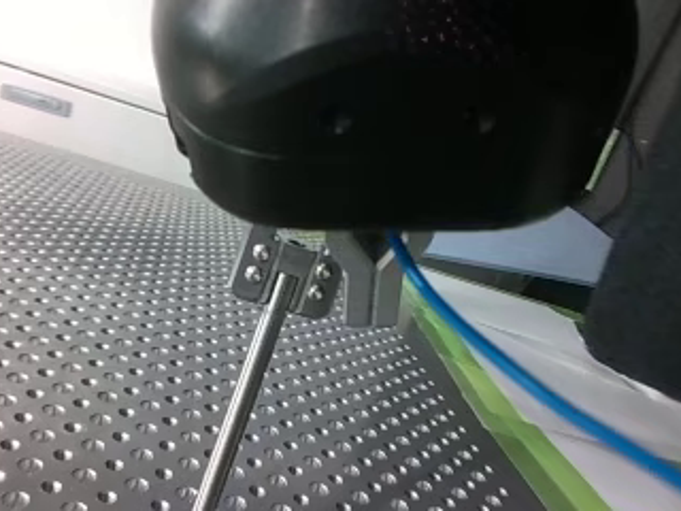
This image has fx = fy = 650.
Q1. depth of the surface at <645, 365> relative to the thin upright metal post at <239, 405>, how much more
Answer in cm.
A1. That's about 58.4 centimeters.

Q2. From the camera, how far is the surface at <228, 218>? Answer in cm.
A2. Roughly 73.3 centimeters from the viewpoint.

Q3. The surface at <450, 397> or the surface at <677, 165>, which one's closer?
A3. Closer: the surface at <450, 397>

